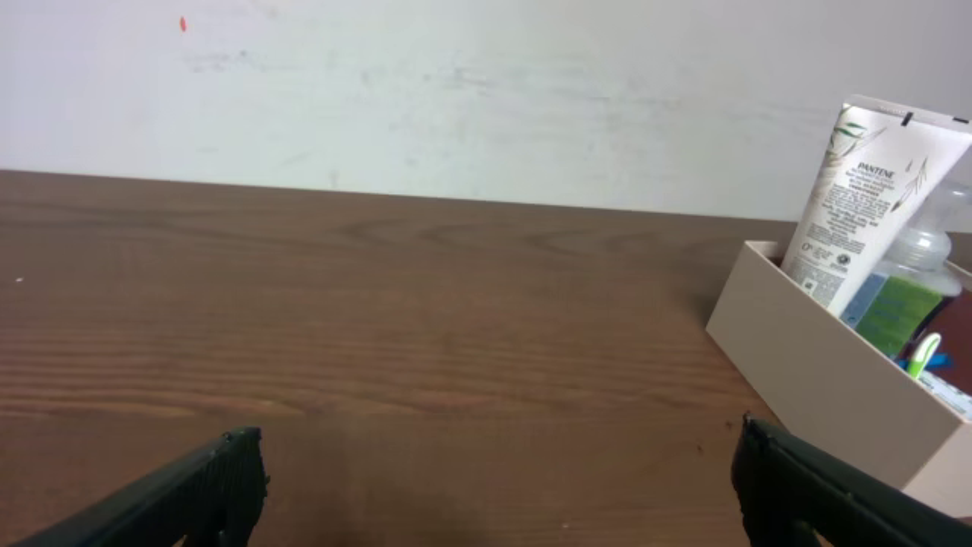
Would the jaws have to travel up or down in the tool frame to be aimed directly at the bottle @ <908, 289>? Down
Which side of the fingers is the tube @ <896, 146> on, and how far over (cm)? Right by 26.3 centimeters
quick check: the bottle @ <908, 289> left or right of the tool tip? Right
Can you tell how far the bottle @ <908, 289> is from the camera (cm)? 36.4 centimeters
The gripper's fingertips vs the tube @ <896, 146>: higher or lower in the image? Lower
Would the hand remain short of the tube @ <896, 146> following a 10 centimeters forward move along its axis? Yes
